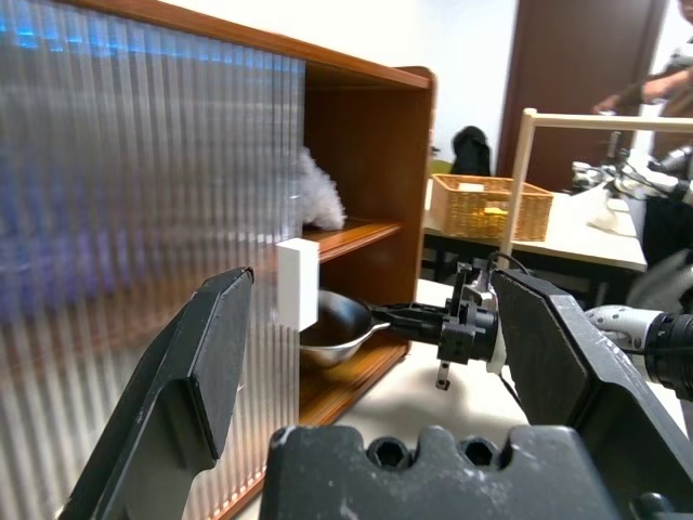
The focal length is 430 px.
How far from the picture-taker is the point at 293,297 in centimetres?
28.3

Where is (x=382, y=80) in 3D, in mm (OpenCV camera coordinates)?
(32, -160, 376)

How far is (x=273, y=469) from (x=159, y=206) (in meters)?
0.170

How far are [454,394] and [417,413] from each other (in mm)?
56

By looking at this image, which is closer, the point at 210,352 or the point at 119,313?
the point at 210,352

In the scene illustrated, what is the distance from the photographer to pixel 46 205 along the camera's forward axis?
158 millimetres

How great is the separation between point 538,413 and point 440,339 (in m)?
0.337

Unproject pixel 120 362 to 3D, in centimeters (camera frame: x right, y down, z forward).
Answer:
(-10.4, 4.6, 19.6)

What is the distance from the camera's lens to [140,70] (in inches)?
7.05

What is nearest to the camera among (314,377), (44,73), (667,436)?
(667,436)

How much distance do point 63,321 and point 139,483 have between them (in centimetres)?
13.8

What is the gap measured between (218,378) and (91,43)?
15.2 centimetres

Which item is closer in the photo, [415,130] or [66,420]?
[66,420]

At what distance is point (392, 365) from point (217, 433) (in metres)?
0.449

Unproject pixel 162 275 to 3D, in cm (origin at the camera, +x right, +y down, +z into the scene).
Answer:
(-8.8, 0.7, 20.7)

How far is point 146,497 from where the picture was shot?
2.50 inches

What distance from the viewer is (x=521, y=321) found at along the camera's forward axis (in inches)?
3.77

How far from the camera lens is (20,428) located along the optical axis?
0.540ft

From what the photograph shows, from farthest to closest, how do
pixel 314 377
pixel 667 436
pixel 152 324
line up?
pixel 314 377 > pixel 152 324 > pixel 667 436

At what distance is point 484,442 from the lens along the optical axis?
6.1cm

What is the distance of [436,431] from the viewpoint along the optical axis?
63 millimetres

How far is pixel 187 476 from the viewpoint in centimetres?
7.4

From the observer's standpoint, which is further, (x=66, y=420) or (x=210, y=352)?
(x=66, y=420)
